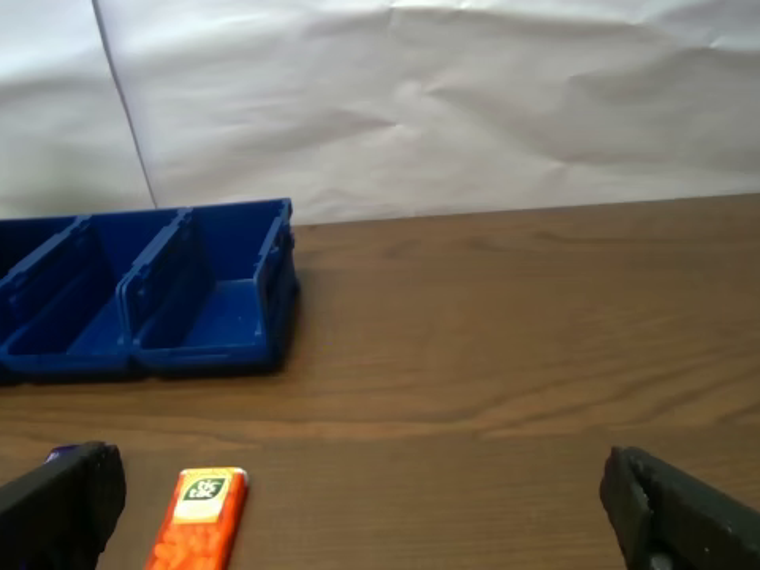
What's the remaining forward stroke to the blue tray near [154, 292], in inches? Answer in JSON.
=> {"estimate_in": 10.4}
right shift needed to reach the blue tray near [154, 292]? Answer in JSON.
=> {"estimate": false}
